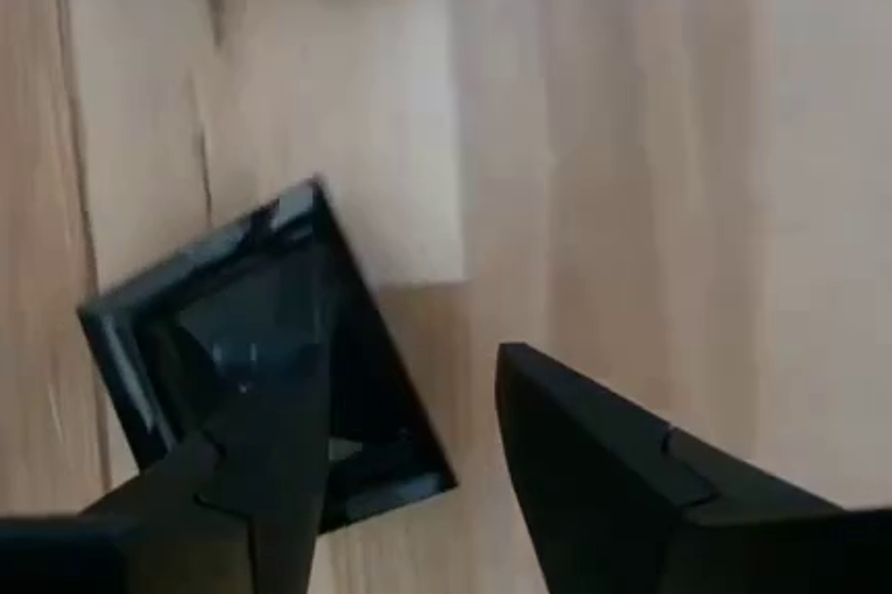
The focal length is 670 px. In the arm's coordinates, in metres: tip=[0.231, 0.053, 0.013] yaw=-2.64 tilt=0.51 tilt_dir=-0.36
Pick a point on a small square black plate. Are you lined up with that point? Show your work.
Small square black plate: pixel (255, 297)
Going straight down, the gripper lands at: (456, 348)
Gap right in the image ≈ -0.042 m
Gap up in the image ≈ 0.009 m
Image right, in the arm's axes = (cos(yaw), sin(yaw)) = (cos(-2.64), sin(-2.64)) = (-0.877, -0.481)
Image up, in the arm's axes = (-sin(yaw), cos(yaw)) = (0.481, -0.877)
Move = gap right · image right + gap up · image up = -0.042 · (-0.877, -0.481) + 0.009 · (0.481, -0.877) = (0.041, 0.012) m
Target = tip + move = (0.231, 0.053) + (0.041, 0.012) = (0.272, 0.065) m
Distance to move = √(0.041² + 0.012²) = 0.043 m
Lined up (within 0.02 m)? 0.043 ≥ 0.02, so no
